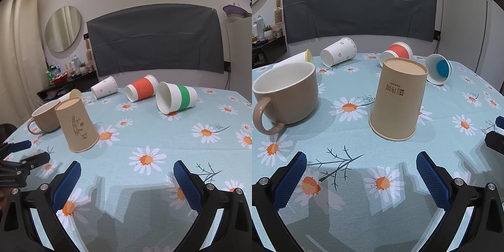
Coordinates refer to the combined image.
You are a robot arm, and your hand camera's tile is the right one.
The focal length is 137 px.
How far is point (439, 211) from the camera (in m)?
0.095
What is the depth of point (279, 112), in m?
0.152
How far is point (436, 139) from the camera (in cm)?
17.0
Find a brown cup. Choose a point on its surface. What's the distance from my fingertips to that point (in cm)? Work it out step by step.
Where the fingertips would meet: at (360, 150), depth ≈ 13.1 cm
Brown cup: at (398, 99), depth ≈ 13.8 cm
Ahead = object depth - fingertip depth = 13.8 - 13.1 = 0.7 cm
Right of the fingertips ≈ 3.9 cm
Down from the fingertips ≈ -5.1 cm
Distance = √(ahead² + right² + down²) = √(0.7² + 3.9² + (-5.1)²) = 6.5 cm
